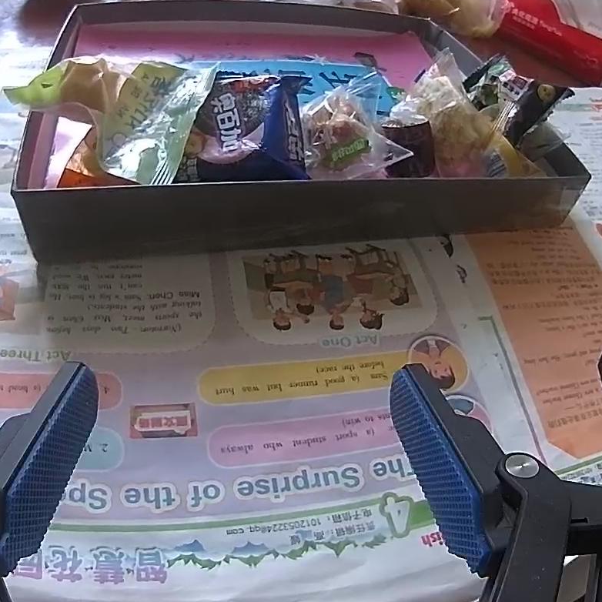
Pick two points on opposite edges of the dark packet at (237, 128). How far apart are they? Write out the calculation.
Real size ≈ 4.8 cm
Opposite edges: (192, 129), (301, 127)
Size in pixels = √((301 - 192)² + (129 - 127)²) = 109 px
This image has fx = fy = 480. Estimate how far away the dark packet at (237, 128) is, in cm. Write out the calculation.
Depth = focal length · real size / size in pixels = 480 · 4.8 / 109 = 21.1 cm
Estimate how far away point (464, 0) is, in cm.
45.5
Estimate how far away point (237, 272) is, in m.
0.20
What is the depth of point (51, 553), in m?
0.11
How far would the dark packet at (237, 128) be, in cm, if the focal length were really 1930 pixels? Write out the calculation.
Depth = focal length · real size / size in pixels = 1930 · 4.8 / 109 = 85.0 cm
